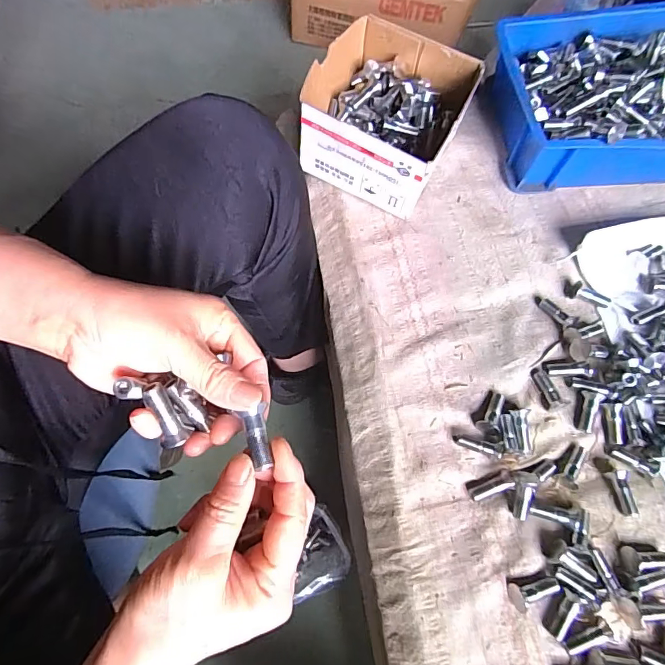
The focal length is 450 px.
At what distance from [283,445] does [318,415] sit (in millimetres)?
468

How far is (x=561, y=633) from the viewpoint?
12.64 inches

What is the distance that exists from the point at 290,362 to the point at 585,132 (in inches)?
16.27

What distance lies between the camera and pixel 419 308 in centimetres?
42.7

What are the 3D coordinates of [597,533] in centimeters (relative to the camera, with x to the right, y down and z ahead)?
(21.1, 16.1, 35.6)

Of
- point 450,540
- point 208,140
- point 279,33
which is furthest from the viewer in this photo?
point 279,33

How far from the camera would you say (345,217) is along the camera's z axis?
456 millimetres

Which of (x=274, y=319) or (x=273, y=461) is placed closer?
(x=273, y=461)

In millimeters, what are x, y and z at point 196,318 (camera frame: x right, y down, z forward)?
(-74, -8, 244)

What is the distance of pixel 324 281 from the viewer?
1.466ft

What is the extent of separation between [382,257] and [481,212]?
12.3cm

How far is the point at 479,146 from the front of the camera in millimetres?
513

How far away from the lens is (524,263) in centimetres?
45.1

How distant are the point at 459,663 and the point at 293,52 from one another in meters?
1.103

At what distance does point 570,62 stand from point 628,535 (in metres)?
0.451

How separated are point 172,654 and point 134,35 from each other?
1213 millimetres

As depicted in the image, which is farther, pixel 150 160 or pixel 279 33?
pixel 279 33

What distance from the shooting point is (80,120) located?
0.922 m

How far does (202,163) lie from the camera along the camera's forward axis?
12.05 inches

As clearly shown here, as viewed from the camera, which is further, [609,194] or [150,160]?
[609,194]

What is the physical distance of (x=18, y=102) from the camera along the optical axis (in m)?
0.906

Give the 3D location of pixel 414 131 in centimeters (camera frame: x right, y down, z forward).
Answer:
(8.1, -20.0, 44.5)

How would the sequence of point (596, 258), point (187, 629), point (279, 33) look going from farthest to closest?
point (279, 33)
point (596, 258)
point (187, 629)
